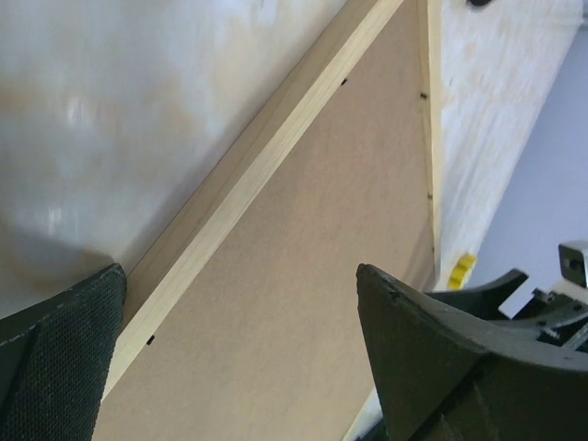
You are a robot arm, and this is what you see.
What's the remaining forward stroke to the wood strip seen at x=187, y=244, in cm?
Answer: 1.1 centimetres
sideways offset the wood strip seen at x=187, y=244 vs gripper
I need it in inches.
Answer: left by 0.8 inches
